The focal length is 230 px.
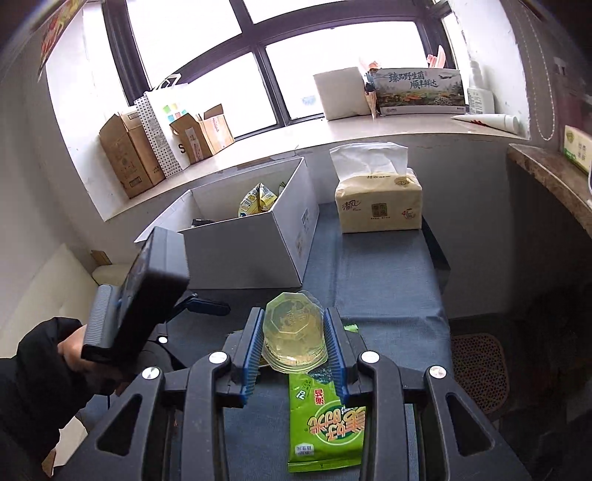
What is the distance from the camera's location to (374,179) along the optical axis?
32.1 cm

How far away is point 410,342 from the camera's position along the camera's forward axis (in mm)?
198

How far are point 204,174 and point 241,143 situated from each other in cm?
38.7

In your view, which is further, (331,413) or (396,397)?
(331,413)

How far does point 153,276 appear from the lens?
0.370 ft

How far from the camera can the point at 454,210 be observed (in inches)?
15.67

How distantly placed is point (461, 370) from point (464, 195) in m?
0.603

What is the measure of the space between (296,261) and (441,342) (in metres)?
0.203

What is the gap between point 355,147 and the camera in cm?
32.0

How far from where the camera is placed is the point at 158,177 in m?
0.812

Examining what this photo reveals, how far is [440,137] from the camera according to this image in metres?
0.320

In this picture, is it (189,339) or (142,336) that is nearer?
(142,336)

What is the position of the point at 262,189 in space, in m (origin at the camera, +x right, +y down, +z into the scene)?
(-0.046, -0.103, 0.342)

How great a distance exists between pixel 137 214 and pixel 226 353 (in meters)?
0.802

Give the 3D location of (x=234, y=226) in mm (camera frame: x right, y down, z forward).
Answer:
(-68, -35, 263)

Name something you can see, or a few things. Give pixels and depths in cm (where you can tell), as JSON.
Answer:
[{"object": "tissue pack", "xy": [377, 203], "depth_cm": 31.6}, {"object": "white box", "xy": [255, 239], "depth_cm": 27.1}, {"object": "clear jelly cup", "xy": [294, 334]}, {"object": "yellow packet", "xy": [259, 195], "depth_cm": 34.4}]

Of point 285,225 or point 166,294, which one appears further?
point 285,225

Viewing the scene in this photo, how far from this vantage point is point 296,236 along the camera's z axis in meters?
0.309
